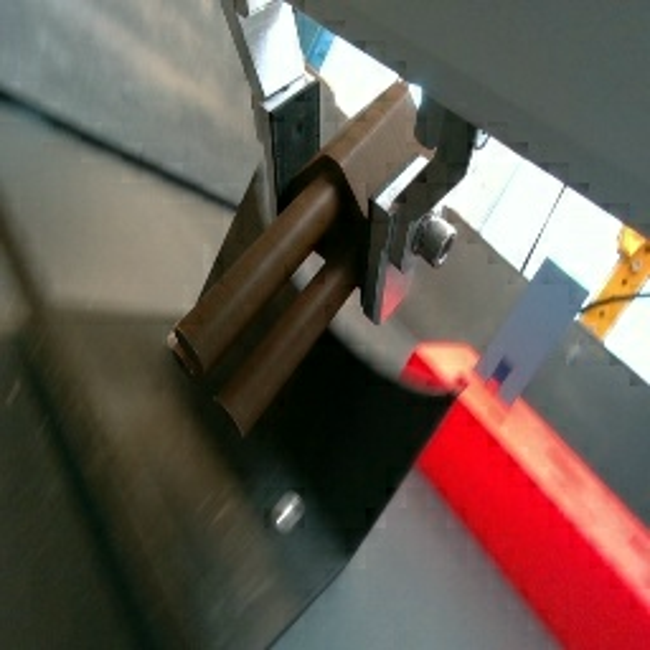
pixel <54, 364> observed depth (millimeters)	136
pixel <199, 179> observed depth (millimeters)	381
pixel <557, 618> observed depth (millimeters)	234
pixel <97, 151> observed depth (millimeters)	295
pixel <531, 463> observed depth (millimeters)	259
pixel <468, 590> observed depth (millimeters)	213
